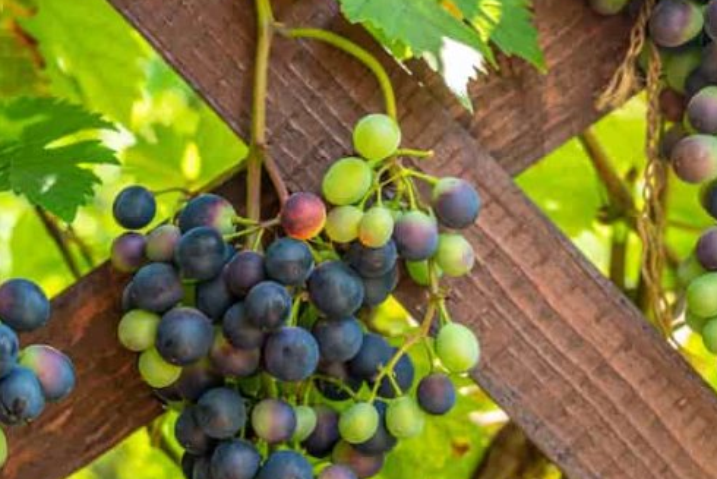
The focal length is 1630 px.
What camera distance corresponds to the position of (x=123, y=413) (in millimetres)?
942

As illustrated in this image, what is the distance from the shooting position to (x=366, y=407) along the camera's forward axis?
0.84m

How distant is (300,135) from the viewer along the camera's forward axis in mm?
940

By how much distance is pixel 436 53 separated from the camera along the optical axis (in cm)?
84

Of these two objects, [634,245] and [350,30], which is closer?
[350,30]

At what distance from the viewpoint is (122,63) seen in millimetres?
1296

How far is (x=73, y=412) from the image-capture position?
0.94 meters

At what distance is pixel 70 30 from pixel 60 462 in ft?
1.46

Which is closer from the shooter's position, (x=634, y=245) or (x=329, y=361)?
(x=329, y=361)

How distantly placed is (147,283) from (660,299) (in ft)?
1.05

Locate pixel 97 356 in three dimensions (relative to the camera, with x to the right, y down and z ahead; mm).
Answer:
(-150, 67, 930)

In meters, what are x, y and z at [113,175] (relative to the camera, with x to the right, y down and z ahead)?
(-0.33, -0.09, 2.16)

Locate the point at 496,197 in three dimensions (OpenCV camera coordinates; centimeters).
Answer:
(8, -2, 95)

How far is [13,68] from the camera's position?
1.24 metres

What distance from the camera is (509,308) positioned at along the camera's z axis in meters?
0.96

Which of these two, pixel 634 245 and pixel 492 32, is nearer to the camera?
pixel 492 32

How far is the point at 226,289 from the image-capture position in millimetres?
839

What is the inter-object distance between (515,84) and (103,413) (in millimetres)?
308

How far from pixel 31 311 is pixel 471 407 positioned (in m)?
0.46

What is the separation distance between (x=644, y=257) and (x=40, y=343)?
1.26 ft

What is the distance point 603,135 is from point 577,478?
1.64ft
